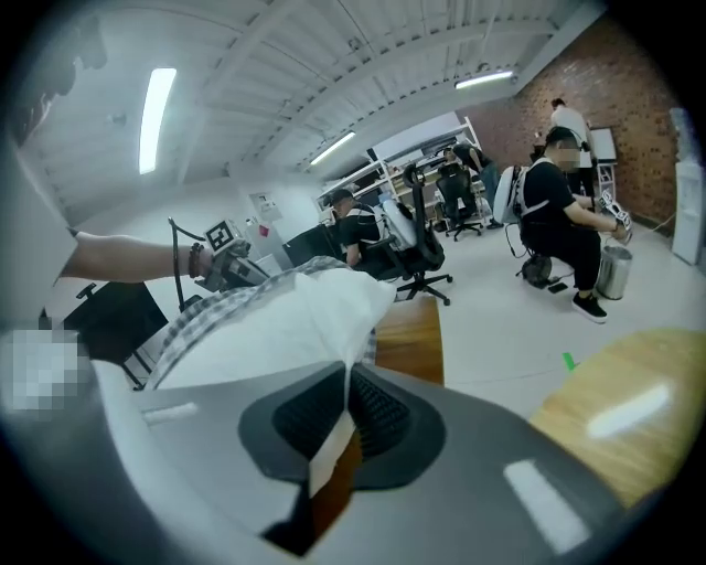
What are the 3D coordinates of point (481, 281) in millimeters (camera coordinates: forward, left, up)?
(1278, -1118, -6)

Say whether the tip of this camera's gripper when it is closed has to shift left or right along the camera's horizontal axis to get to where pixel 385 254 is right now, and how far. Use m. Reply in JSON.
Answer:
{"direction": "right", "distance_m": 0.242}

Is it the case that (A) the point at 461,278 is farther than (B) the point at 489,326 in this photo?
Yes

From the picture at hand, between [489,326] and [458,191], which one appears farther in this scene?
[458,191]

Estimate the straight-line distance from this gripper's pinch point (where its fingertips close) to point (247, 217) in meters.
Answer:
3.005

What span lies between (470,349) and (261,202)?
3.410m

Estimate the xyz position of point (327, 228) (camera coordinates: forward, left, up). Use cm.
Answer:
(195.1, 31.8, 62.2)

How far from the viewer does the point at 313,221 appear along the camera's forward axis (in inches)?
140.45

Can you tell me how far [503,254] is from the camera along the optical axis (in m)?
1.389

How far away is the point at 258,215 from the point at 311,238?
1544mm

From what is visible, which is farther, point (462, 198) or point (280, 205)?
point (280, 205)

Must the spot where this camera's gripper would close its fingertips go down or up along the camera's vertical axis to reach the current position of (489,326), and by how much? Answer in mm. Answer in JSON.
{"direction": "down", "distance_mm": 242}

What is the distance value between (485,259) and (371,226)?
4.178ft

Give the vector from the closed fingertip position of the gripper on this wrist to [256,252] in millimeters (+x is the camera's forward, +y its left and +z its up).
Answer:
(1850, 1224, 421)

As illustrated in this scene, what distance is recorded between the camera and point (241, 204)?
2300 millimetres

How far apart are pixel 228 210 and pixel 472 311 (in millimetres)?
3249

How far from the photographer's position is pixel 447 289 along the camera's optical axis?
56.84 inches

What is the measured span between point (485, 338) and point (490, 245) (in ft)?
4.361

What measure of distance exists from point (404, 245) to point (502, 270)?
1001mm

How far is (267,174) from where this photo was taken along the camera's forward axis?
9.229 ft

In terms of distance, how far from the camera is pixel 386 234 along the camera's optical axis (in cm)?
118.6

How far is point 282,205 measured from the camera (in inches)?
116.71

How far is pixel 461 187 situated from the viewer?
6.018 feet

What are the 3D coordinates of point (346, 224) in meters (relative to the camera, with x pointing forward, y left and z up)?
(1.236, 0.052, 0.427)

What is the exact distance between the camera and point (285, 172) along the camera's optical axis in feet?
10.576

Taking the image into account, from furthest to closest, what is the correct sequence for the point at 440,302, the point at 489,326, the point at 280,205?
the point at 280,205, the point at 440,302, the point at 489,326

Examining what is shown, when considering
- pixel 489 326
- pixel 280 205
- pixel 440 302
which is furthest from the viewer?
pixel 280 205
